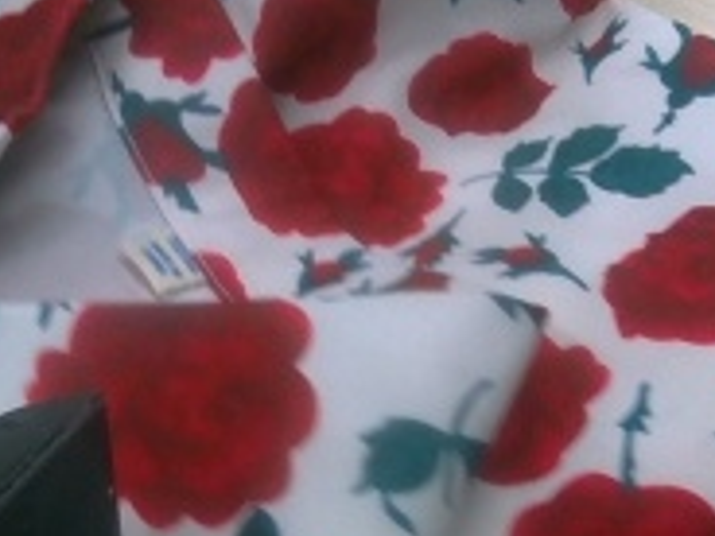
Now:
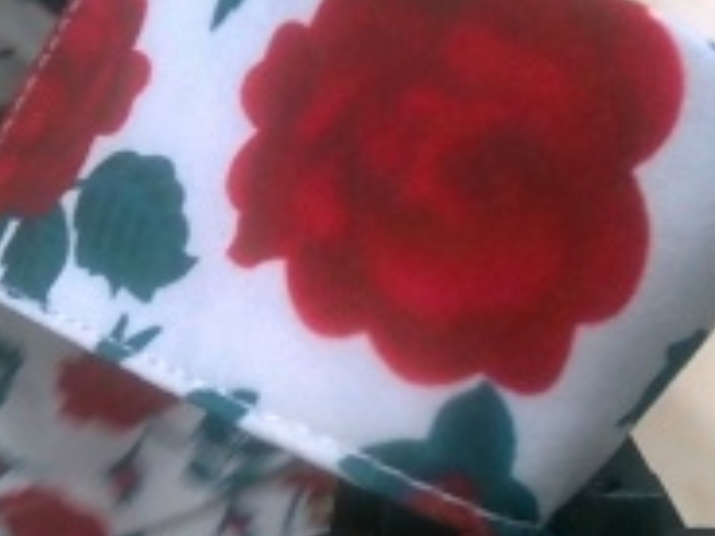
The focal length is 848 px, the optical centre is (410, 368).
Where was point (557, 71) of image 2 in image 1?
moved
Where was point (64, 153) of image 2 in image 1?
moved
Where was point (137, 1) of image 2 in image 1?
moved
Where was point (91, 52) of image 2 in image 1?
moved
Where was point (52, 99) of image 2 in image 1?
moved
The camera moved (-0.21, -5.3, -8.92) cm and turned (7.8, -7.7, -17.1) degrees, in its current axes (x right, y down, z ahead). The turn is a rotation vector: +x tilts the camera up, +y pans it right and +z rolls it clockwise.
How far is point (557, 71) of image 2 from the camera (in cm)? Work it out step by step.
Same point in image 1: it moved, so can't triangulate
Estimated depth ≈ 7.8 cm
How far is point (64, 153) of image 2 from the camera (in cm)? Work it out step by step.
Same point in image 1: it moved, so can't triangulate
Estimated depth ≈ 10.3 cm
